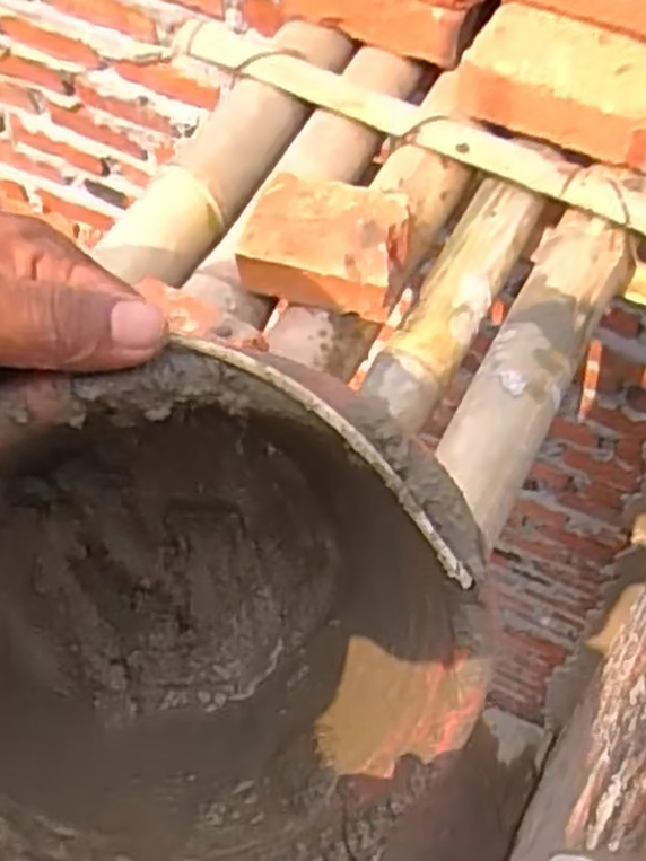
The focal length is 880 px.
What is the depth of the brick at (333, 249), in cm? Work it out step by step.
Edge pixels: (244, 226), (406, 262)
True span ≈ 11.3 cm
Apparent span = √((406 − 244)² + (262 − 226)²) = 166 px
Depth = focal length × true span ÷ apparent span = 880 × 11.3 ÷ 166 = 59.9 cm
